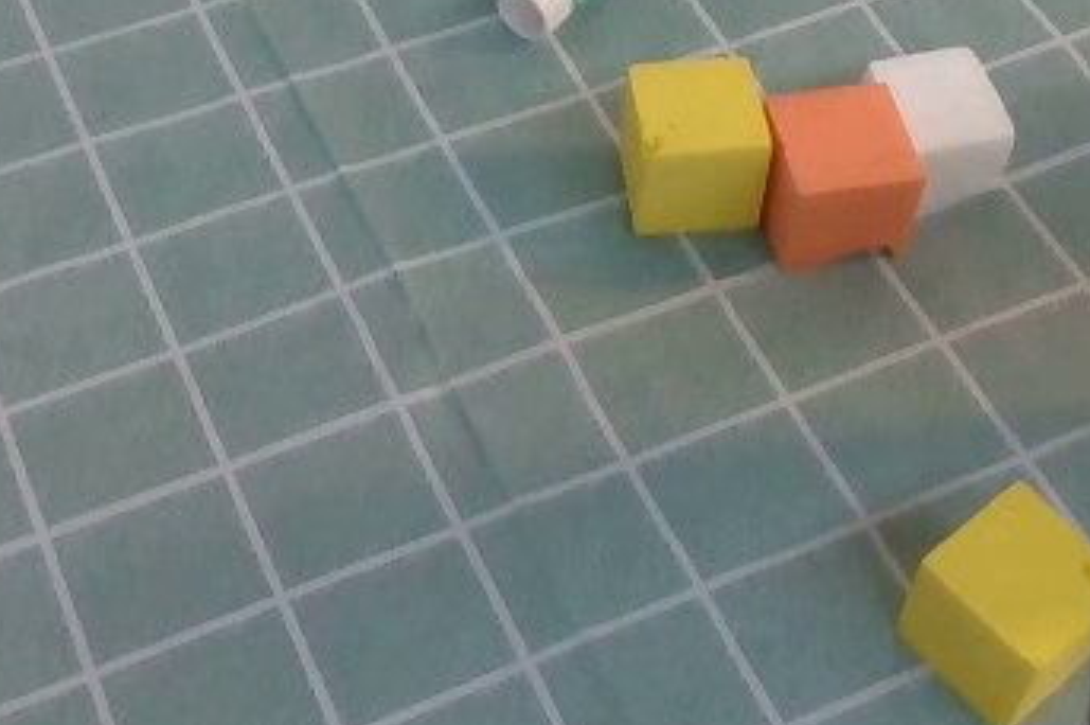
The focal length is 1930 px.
Along the camera's viewing axis, the yellow block located at (1002,615) is 43.1 cm out.
Along the camera's viewing axis, the cube located at (951,109) is 53.3 cm out.
Along the camera's viewing axis, the orange block located at (846,179) is 50.6 cm out.
To grasp the yellow block located at (1002,615), the gripper must open about 4.6 cm.
The orange block located at (846,179) has a width of 4.0 cm.
The distance separating the orange block located at (846,179) and the cube located at (951,109) is roughly 4.7 cm.
